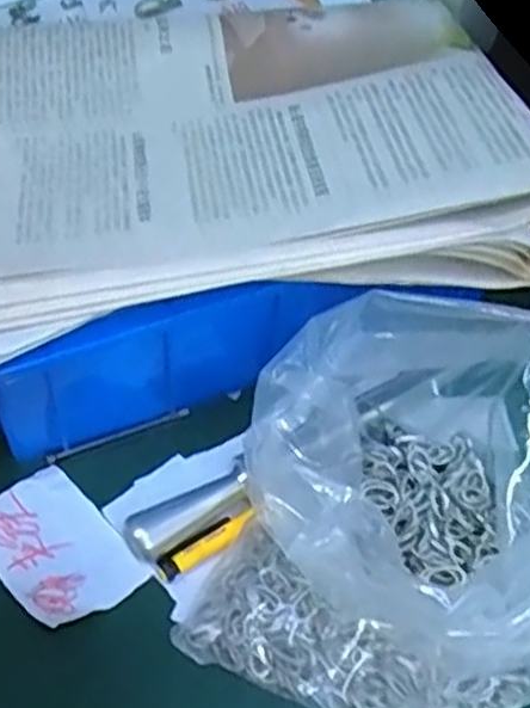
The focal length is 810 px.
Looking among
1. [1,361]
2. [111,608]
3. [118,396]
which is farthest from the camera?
[118,396]

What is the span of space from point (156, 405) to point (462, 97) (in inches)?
7.88

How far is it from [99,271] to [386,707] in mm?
204

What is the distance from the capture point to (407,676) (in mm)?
316

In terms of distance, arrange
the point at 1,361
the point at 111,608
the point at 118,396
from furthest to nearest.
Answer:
the point at 118,396
the point at 111,608
the point at 1,361

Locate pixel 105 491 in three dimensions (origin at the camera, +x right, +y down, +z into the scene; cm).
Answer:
(-7.5, 6.5, 37.6)

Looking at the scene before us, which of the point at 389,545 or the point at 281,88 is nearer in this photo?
the point at 389,545

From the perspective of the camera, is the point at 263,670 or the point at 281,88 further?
the point at 281,88

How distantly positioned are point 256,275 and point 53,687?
0.188 meters

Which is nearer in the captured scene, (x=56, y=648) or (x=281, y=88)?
(x=56, y=648)

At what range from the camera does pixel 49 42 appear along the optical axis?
0.413m

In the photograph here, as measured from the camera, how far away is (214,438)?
1.309ft

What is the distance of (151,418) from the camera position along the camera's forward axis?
1.314 feet

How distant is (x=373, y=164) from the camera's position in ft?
1.158

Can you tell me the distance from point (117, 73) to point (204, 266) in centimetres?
14.3

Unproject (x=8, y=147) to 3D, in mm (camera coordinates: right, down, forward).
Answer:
(-120, -96, 376)

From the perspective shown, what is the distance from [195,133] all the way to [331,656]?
0.777 ft

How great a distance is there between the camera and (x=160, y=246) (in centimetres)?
33.2

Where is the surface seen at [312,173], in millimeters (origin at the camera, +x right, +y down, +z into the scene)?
(20, -77, 354)

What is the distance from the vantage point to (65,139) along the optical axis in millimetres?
379

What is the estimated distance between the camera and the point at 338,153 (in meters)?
0.362

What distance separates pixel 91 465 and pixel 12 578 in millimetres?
67

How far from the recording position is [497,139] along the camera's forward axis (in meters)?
0.353
